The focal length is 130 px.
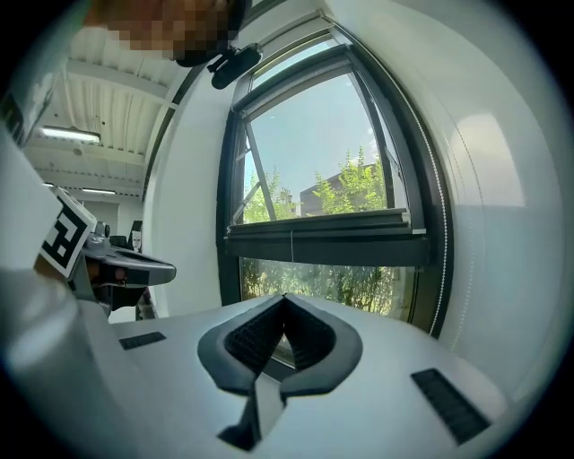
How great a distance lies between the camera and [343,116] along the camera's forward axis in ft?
1.583

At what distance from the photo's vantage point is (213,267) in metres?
0.575

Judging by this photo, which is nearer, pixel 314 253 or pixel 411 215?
pixel 411 215

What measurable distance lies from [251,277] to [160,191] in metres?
0.581

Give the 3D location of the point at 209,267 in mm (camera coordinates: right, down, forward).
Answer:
(-344, 185, 560)

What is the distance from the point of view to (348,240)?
32.4cm

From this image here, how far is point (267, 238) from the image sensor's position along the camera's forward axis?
0.471 meters

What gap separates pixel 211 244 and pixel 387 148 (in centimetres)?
84.7

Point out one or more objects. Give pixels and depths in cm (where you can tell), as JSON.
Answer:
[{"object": "screen bar", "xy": [318, 236], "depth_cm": 36.7}, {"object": "bead chain", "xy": [445, 224]}]

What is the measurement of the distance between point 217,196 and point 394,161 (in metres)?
0.743

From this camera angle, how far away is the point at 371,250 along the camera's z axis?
11.50 inches

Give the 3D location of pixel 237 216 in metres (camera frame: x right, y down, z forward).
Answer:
(-0.245, -0.054, 0.673)

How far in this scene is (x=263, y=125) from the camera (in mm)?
720

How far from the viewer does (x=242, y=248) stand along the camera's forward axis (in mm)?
548

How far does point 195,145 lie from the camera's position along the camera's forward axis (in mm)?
510

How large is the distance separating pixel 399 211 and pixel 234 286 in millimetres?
752

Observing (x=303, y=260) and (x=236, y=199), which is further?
(x=236, y=199)

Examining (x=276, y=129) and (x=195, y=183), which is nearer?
(x=195, y=183)
